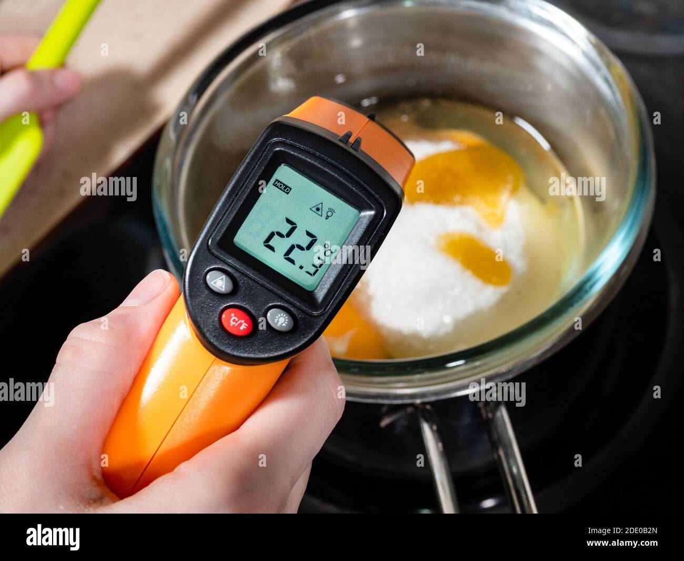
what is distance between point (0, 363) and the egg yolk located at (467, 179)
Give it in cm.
19.4
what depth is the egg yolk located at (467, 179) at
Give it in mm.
391
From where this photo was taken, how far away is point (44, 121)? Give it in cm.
43.0
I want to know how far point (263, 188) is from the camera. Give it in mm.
289
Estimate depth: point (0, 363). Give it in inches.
15.8
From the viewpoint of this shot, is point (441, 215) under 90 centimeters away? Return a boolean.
true
